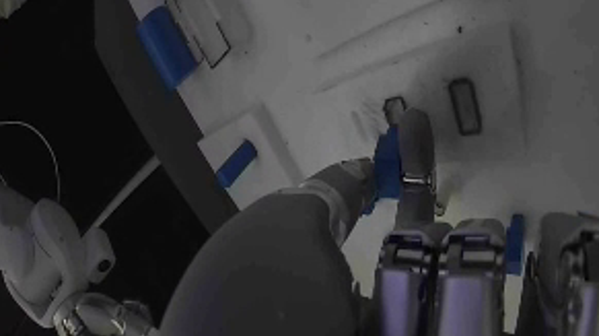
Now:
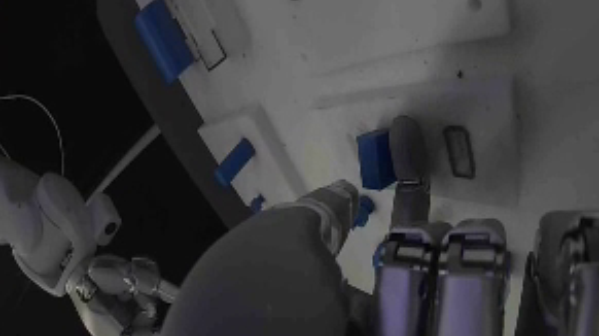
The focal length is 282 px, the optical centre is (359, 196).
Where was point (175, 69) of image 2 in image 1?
[177, 74]
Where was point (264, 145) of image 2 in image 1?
[266, 143]
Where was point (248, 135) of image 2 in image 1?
[249, 135]
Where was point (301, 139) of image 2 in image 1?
[304, 131]
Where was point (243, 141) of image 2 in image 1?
[245, 143]
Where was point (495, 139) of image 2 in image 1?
[498, 86]
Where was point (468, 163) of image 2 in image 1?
[474, 118]
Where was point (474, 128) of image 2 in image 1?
[478, 78]
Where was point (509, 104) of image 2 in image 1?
[509, 46]
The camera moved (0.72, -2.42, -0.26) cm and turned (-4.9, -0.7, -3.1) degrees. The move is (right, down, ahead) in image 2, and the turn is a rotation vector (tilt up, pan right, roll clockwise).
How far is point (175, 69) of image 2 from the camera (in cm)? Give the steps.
Same point in image 1: (177, 74)
Lens distortion: too large to triangulate
Estimated depth ≈ 20.8 cm
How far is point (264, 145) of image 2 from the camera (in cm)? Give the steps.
Same point in image 1: (266, 143)
Lens distortion: too large to triangulate
Estimated depth ≈ 22.1 cm
